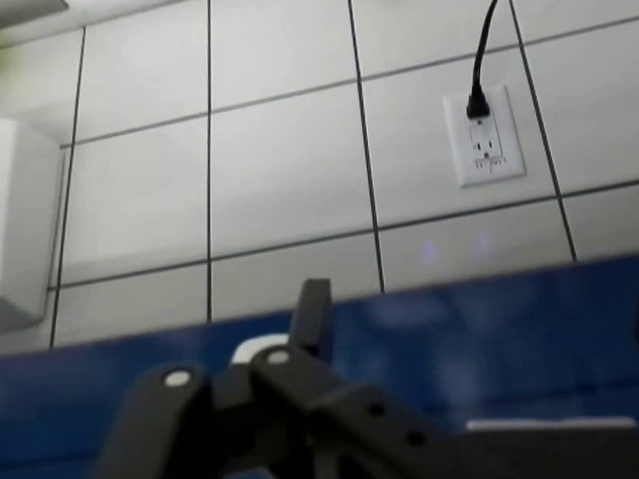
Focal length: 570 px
Estimate the camera's range to point (440, 19). Close to 70.8 centimetres.
Work out how far the outlet is from the camera's viewpoint. Looks like 63.3 centimetres.
Find the distance between point (449, 19) and the camera. It's roughly 70.4 centimetres from the lens.
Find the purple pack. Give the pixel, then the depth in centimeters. No purple pack in view, so I can't say.
